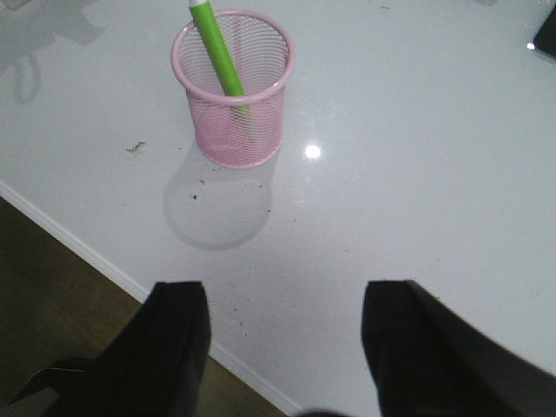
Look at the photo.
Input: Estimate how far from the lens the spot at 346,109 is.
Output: 16.4 inches
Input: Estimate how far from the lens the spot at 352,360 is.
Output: 12.5 inches
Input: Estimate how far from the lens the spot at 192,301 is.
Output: 4.0 inches
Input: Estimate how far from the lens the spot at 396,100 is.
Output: 16.6 inches
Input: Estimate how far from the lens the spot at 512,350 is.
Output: 12.7 inches
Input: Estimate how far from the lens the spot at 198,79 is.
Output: 13.6 inches
